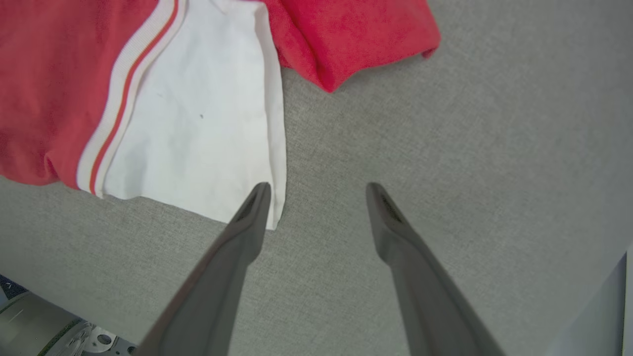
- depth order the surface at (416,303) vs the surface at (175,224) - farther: the surface at (175,224)
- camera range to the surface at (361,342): 20.4 cm
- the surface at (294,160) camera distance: 17.9 cm
